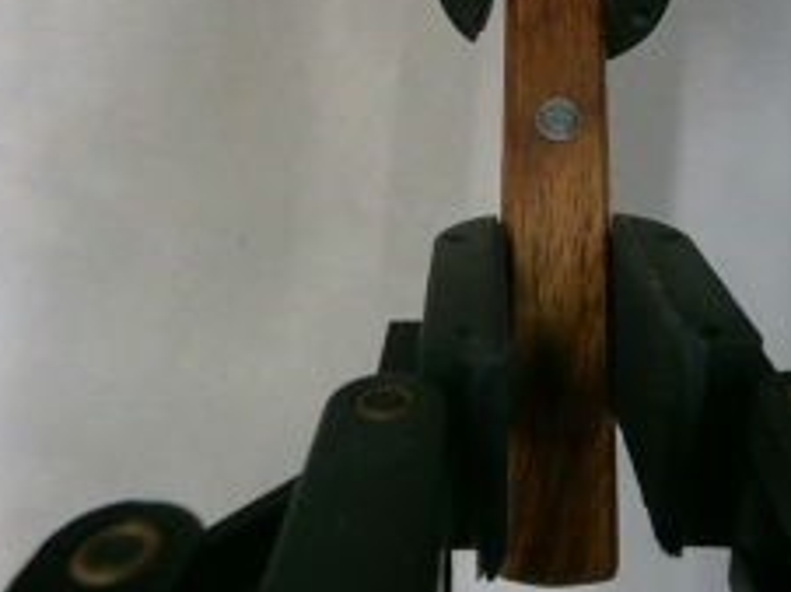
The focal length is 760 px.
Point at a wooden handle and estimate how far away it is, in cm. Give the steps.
Location: (561, 464)
Edges: (505, 228), (607, 227)
Size in the image = sqrt((607 - 505)^2 + (228 - 227)^2) = 102 px
Actual size: about 1.1 cm
Depth = focal length * actual size / size in the image = 760 * 1.1 / 102 = 8.2 cm
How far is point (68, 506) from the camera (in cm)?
16.4
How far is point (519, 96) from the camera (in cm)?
8.8
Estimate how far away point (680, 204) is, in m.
0.153
